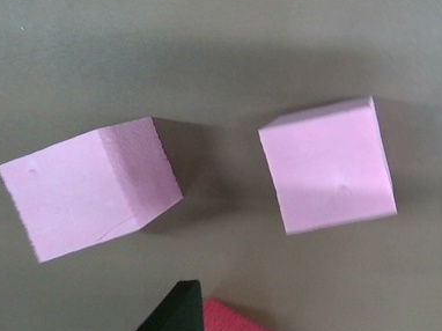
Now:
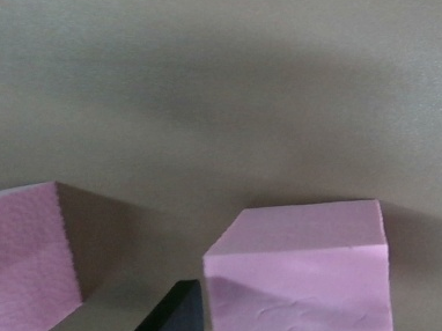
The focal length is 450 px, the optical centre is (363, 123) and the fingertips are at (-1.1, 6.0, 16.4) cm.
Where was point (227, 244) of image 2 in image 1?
[273, 125]
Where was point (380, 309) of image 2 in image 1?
[373, 148]
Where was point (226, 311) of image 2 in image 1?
[278, 163]
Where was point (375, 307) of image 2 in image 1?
[371, 146]
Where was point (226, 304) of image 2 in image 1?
[278, 158]
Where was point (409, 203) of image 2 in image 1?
[393, 96]
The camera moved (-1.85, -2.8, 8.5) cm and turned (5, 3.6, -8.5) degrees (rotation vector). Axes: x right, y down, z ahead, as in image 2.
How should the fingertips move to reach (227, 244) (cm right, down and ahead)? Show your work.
Same point in image 1: (273, 125)
Lens distortion: small
With the camera's turn undone = (273, 125) rotated by (-5, -3.6, 8.5) degrees = (241, 149)
Shift in y = 149 - 244 = -95 px
Pixels from centre = 149 - 123 = 26 px
Depth = (focal length * move down - pixels from centre * move ahead) / shift = (450 * (-2.8) - 26 * 8.5) / (-95) = (-1260 - 221) / (-95) = -1481 / (-95) = 15.6 cm
Right of the camera = (x - centre x) * depth / focal length = (227 - 363) * 15.6 / 450 = -4.7 cm
Down from the camera = (y - centre y) * depth / focal length = (244 - 123) * 15.6 / 450 = 4.2 cm
From the fingertips = (right, down, depth) - fingertips = (-4.7, 4.2, 15.6) - (-1.1, 6.0, 16.4) = (-3.6, -1.8, -0.8) cm
Between the fingers? no
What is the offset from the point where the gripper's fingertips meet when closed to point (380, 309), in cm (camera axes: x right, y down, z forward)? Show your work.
Same point in image 1: (373, 148)
Lens distortion: small
With the camera's turn undone = (373, 148) rotated by (-5, -3.6, 8.5) degrees = (338, 187)
Shift in y = 187 - 309 = -122 px
Pixels from centre = 187 - 123 = 64 px
Depth = (focal length * move down - pixels from centre * move ahead) / shift = (450 * (-2.8) - 64 * 8.5) / (-122) = (-1260 - 544) / (-122) = -1804 / (-122) = 14.8 cm
Right of the camera = (x - centre x) * depth / focal length = (380 - 363) * 14.8 / 450 = 0.6 cm
Down from the camera = (y - centre y) * depth / focal length = (309 - 123) * 14.8 / 450 = 6.1 cm
From the fingertips = (right, down, depth) - fingertips = (0.6, 6.1, 14.8) - (-1.1, 6.0, 16.4) = (1.7, 0.1, -1.6) cm
Between the fingers? yes
